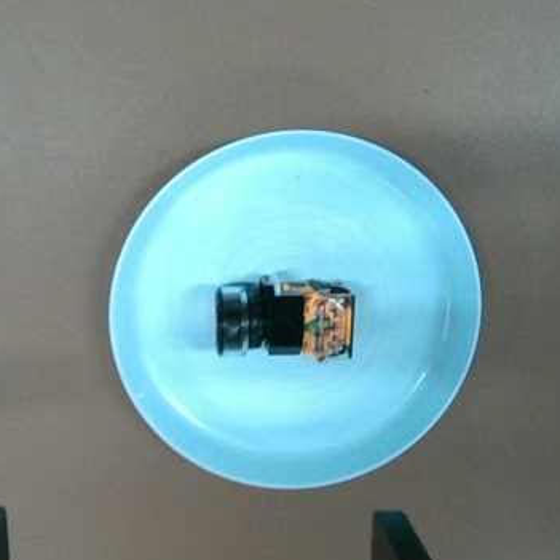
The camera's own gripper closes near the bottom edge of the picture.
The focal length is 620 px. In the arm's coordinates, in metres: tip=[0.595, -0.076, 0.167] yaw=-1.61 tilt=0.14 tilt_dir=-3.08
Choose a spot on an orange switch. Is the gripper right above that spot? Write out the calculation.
Orange switch: pixel (291, 321)
Spot straight below the gripper: (203, 356)
Error right in the image ≈ 0.043 m
Error up in the image ≈ 0.025 m
Image right, in the arm's axes = (cos(yaw), sin(yaw)) = (cos(-1.61), sin(-1.61)) = (-0.039, -0.999)
Image up, in the arm's axes = (-sin(yaw), cos(yaw)) = (0.999, -0.039)
Move = error right · image right + error up · image up = 0.043 · (-0.039, -0.999) + 0.025 · (0.999, -0.039) = (0.023, -0.044) m
Target = tip + move = (0.595, -0.076) + (0.023, -0.044) = (0.618, -0.120) m
Distance to move = √(0.023² + (-0.044)²) = 0.050 m
Lined up (within 0.02 m)? 0.050 ≥ 0.02, so no
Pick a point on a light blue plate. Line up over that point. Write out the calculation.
Light blue plate: pixel (193, 240)
Spot straight below the gripper: (203, 356)
Error right in the image ≈ -0.003 m
Error up in the image ≈ 0.062 m
Image right, in the arm's axes = (cos(yaw), sin(yaw)) = (cos(-1.61), sin(-1.61)) = (-0.039, -0.999)
Image up, in the arm's axes = (-sin(yaw), cos(yaw)) = (0.999, -0.039)
Move = error right · image right + error up · image up = -0.003 · (-0.039, -0.999) + 0.062 · (0.999, -0.039) = (0.062, 0.001) m
Target = tip + move = (0.595, -0.076) + (0.062, 0.001) = (0.657, -0.075) m
Distance to move = √(0.062² + 0.001²) = 0.062 m
Lined up before the move (within 0.02 m)? 0.062 ≥ 0.02, so no
